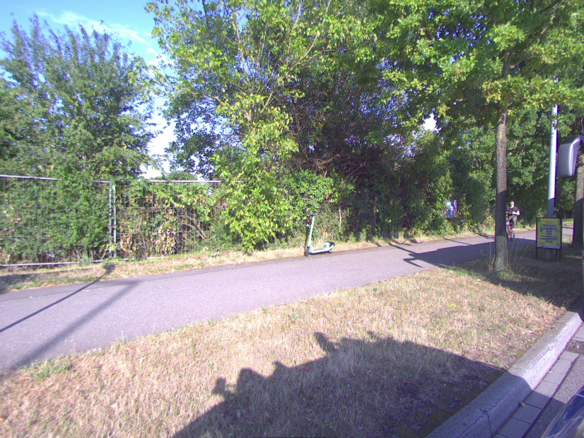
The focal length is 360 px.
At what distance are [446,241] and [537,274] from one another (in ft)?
22.4

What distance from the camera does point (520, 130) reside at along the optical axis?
12693 millimetres

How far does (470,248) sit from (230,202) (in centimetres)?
875

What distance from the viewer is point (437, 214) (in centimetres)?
1641

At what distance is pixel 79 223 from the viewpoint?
805cm

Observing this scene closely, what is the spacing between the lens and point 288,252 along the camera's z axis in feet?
31.4

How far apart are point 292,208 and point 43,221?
596 centimetres

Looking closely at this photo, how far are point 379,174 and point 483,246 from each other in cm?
461

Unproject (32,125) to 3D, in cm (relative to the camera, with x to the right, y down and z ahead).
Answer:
(-570, -199, 800)

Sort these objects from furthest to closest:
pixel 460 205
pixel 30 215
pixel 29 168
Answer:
1. pixel 460 205
2. pixel 29 168
3. pixel 30 215

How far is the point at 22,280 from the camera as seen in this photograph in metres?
5.88

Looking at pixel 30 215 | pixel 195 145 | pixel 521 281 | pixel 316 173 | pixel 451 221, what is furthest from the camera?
pixel 451 221

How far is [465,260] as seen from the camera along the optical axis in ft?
31.4

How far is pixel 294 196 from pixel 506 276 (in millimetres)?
5236

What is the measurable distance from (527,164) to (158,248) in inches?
509

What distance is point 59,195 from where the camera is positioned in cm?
803

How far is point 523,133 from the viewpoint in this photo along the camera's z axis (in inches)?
502

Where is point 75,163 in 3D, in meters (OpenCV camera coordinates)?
(-4.85, -1.19, 8.17)

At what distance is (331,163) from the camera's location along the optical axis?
11.6m

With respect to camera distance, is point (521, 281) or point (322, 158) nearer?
point (521, 281)

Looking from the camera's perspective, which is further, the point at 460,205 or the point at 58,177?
the point at 460,205

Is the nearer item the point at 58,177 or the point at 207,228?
the point at 58,177

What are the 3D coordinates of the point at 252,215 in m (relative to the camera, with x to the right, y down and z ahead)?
(-0.97, -0.07, 8.90)
